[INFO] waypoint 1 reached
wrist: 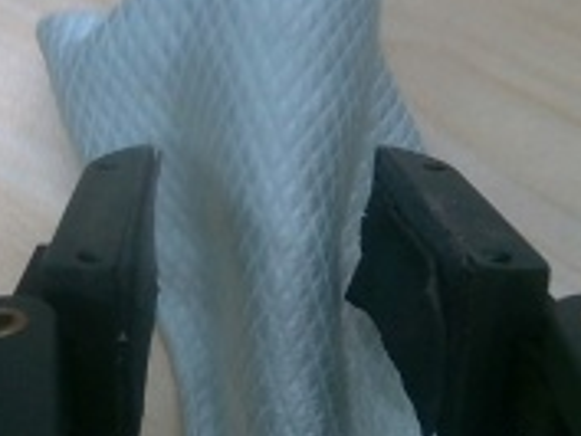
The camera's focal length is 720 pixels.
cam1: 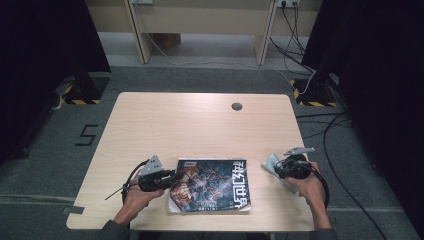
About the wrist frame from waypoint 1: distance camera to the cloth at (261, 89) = 9.3 cm
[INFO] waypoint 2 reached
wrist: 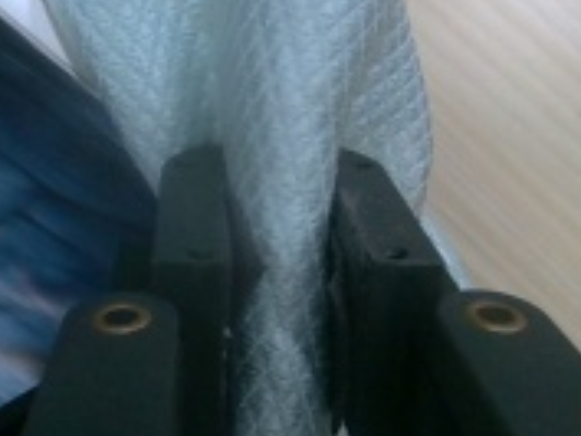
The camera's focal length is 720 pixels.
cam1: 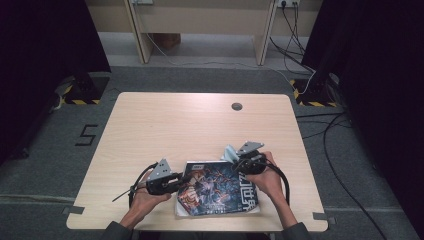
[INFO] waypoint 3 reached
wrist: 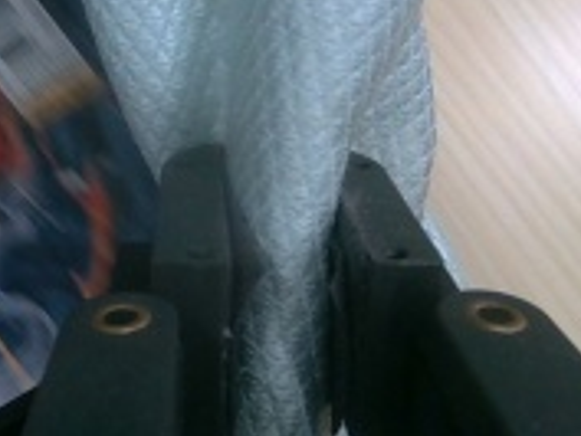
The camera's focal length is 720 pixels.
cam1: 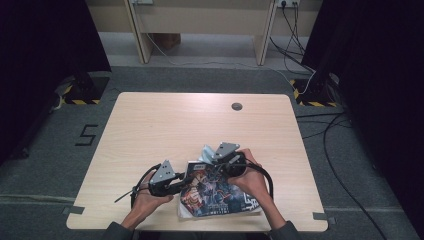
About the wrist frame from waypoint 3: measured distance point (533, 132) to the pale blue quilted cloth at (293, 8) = 20.6 cm
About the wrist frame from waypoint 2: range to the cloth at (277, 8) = 8.4 cm
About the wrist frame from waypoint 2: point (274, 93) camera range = 8.6 cm
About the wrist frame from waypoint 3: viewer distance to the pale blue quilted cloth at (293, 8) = 8.0 cm
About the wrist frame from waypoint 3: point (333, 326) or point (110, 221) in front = Point (333, 326)
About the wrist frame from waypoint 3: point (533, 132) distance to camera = 26.7 cm
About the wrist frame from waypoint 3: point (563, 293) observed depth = 24.8 cm
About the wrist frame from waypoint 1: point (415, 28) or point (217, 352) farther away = Point (415, 28)
